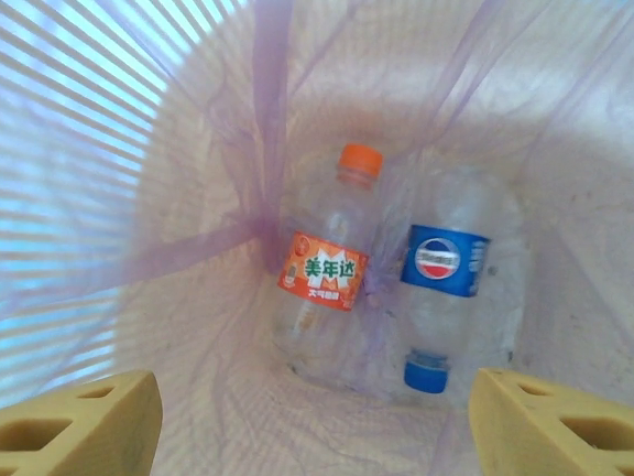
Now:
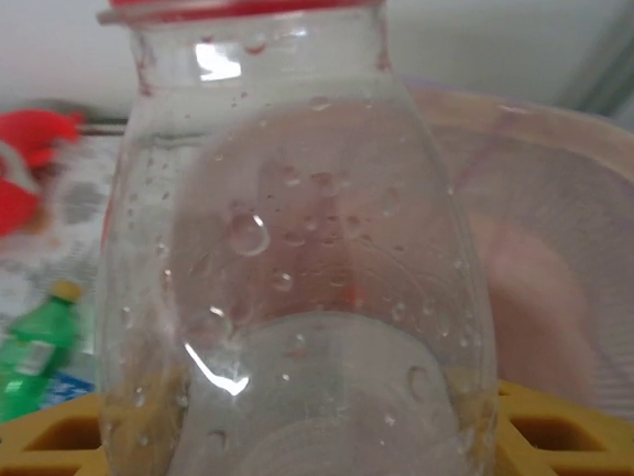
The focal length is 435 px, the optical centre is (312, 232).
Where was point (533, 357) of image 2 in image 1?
[628, 238]
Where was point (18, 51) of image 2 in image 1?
out of view
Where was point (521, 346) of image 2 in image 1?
[606, 221]
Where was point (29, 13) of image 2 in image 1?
out of view
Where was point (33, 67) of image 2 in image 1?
out of view
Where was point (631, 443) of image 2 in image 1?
on the gripper
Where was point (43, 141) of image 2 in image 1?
out of view
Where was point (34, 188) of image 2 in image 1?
out of view
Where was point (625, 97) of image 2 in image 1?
out of view
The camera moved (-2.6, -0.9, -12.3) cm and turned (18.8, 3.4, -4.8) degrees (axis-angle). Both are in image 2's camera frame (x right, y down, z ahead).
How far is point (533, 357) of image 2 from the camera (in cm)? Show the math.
In image 1: (628, 238)
Lens distortion: small
Corrected for the turn = (628, 238) rotated by (-18.8, -3.4, 4.8) degrees = (603, 410)
Disparity in x = 603 − 533 = 70 px
Pixels from centre = 603 − 312 = 291 px
Depth = (focal length × move right − pixels from centre × move ahead) / disparity = (435 × (-2.6) − 291 × (-12.3)) / 70 = (-1131 − (-3579.3)) / 70 = 2448.3 / 70 = 35.0 cm
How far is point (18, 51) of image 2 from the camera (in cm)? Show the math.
In image 1: out of view, so can't triangulate
Estimated depth ≈ 51.9 cm
